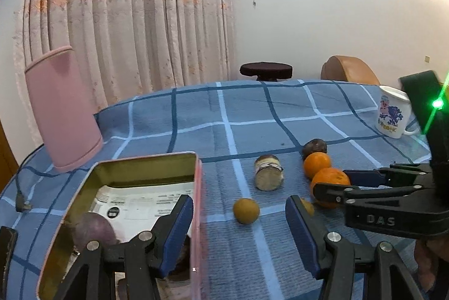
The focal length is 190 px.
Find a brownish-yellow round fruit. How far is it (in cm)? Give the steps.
Location: (245, 209)
Endpoints: (233, 211), (259, 211)
Span in pixels = 259 - 233 = 26 px
Actual span: about 2.6 cm
Distance = focal length * actual span / span in pixels = 190 * 2.6 / 26 = 19.0 cm
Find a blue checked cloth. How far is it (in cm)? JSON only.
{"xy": [264, 294], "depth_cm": 12.1}
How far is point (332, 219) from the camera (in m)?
0.179
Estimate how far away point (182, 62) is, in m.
1.461
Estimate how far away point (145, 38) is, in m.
1.034
